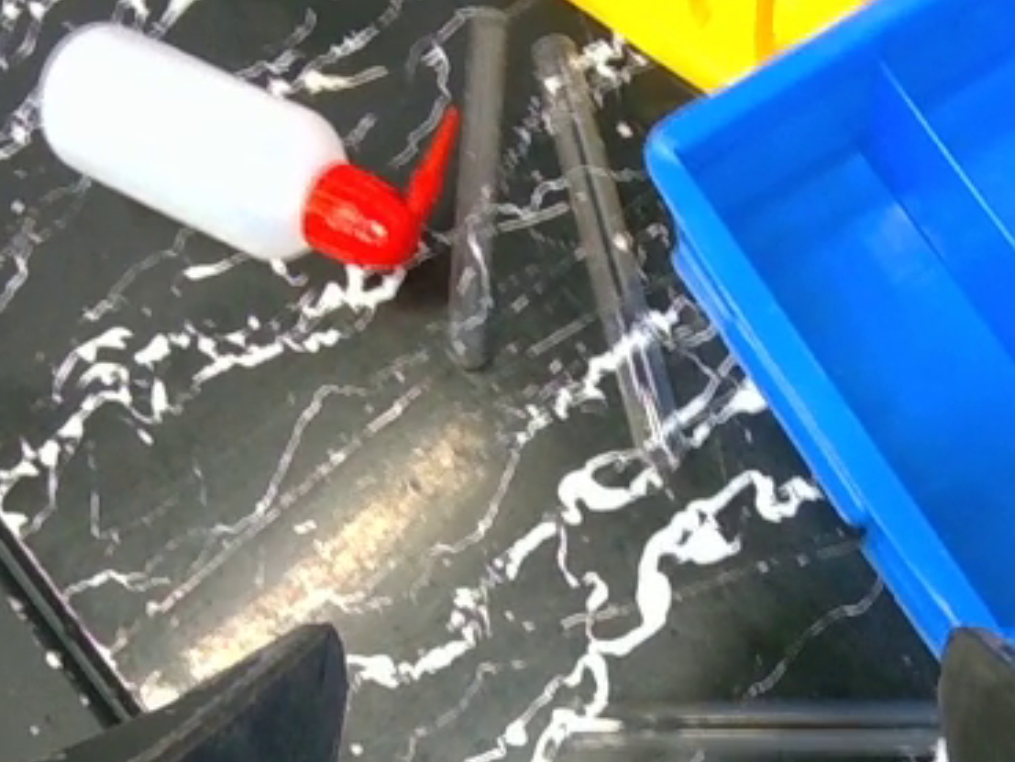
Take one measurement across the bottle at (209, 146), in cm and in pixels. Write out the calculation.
True span ≈ 14.9 cm
Edges: (43, 105), (433, 203)
Span in the image = √((433 − 43)² + (203 − 105)²) = 402 px
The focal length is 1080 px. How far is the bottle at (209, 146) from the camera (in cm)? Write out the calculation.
Depth = focal length × true span / span in the image = 1080 × 14.9 / 402 = 40.0 cm
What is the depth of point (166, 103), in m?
0.393
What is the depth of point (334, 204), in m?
0.390
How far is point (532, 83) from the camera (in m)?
0.442
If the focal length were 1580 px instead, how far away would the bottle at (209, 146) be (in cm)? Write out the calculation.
Depth = focal length × true span / span in the image = 1580 × 14.9 / 402 = 58.6 cm
